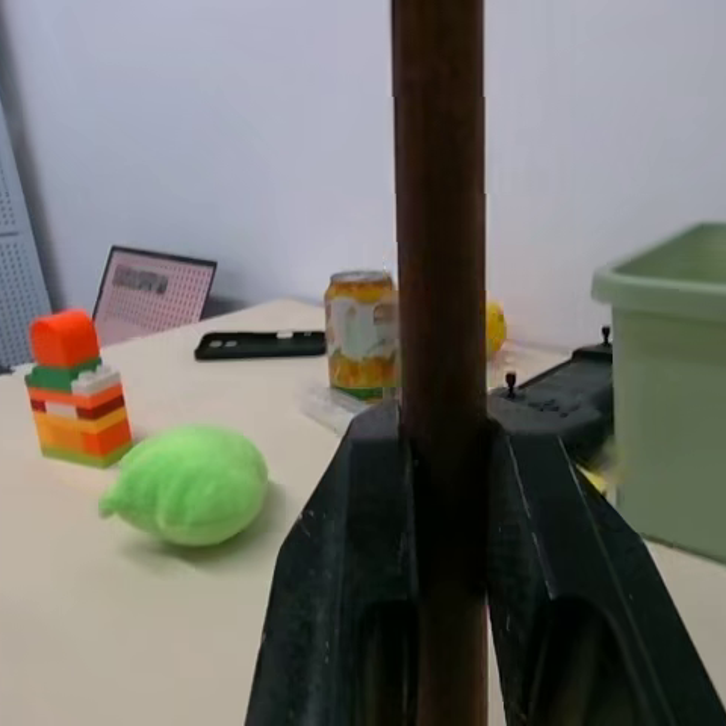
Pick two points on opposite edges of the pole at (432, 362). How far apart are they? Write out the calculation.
Actual size ≈ 1.1 cm
Opposite edges: (402, 363), (484, 362)
Size in the image = √((484 − 402)² + (363 − 362)²) = 82 px
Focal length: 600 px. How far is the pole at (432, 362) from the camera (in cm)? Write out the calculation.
Depth = focal length × actual size ÷ size in the image = 600 × 1.1 ÷ 82 = 8.0 cm
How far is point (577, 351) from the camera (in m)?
0.554
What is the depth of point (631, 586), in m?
0.060
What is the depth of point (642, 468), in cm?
32.3
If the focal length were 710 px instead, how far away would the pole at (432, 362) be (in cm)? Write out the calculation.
Depth = focal length × actual size ÷ size in the image = 710 × 1.1 ÷ 82 = 9.5 cm
